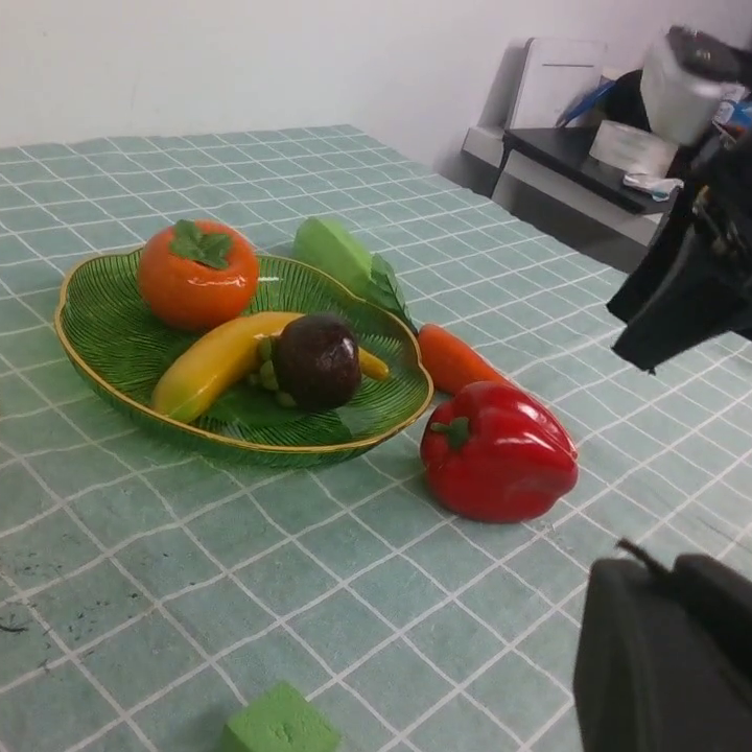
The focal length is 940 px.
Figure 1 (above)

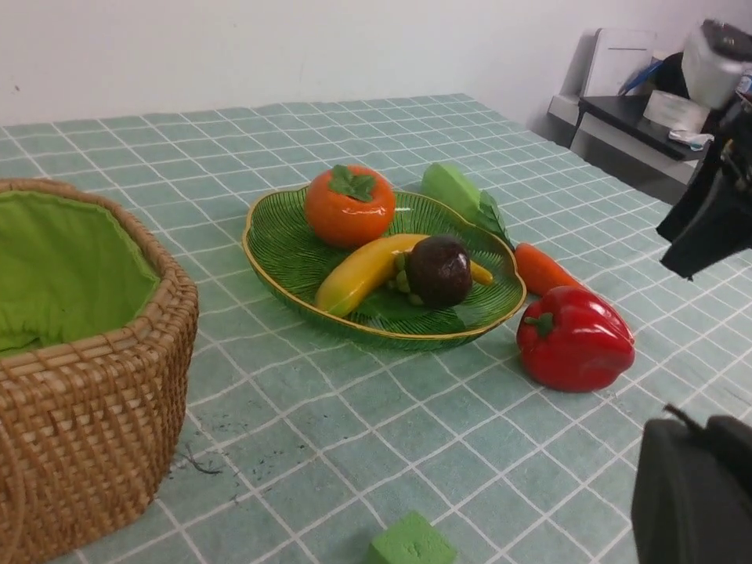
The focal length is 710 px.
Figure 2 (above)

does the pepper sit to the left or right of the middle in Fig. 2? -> right
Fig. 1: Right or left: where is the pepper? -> right
